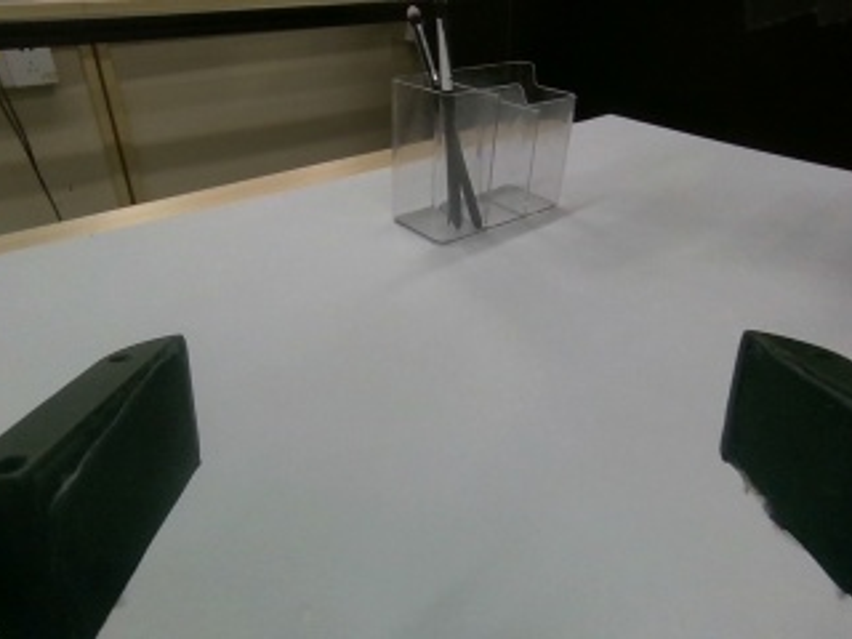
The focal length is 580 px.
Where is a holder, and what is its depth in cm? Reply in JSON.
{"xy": [496, 153], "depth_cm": 38.8}
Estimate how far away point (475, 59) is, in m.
1.486
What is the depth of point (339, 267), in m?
0.369
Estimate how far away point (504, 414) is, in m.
0.257
